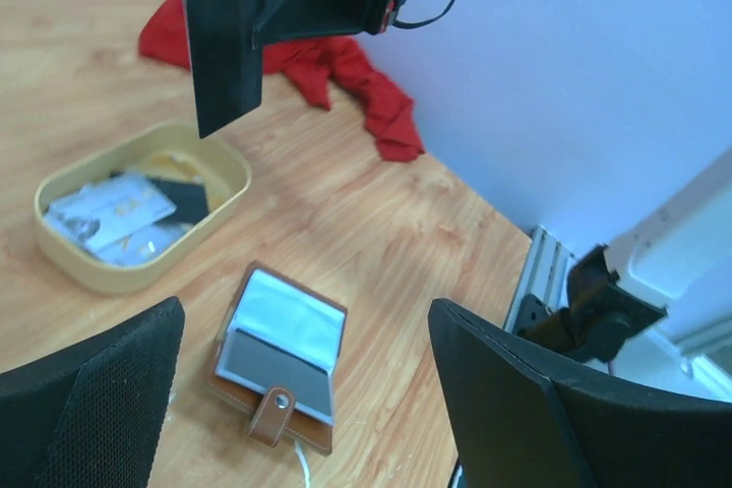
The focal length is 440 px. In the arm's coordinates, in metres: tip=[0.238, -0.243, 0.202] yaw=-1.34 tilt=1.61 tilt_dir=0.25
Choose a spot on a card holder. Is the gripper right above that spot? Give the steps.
Card holder: pixel (275, 422)
Where the gripper would land: (176, 463)
Gap right in the picture: about 0.050 m
Gap up in the picture: about 0.020 m
Picture right, in the arm's axes = (cos(yaw), sin(yaw)) = (cos(-1.34), sin(-1.34)) = (0.229, -0.973)
Picture up, in the arm's axes = (-sin(yaw), cos(yaw)) = (0.973, 0.229)
Move = gap right * picture right + gap up * picture up = 0.050 * (0.229, -0.973) + 0.020 * (0.973, 0.229) = (0.031, -0.044) m
New position = tip + move = (0.238, -0.243) + (0.031, -0.044) = (0.269, -0.287) m
Length of the move = sqrt(0.031^2 + (-0.044)^2) = 0.054 m
Lined up (within 0.02 m)? 0.054 >= 0.02, so no
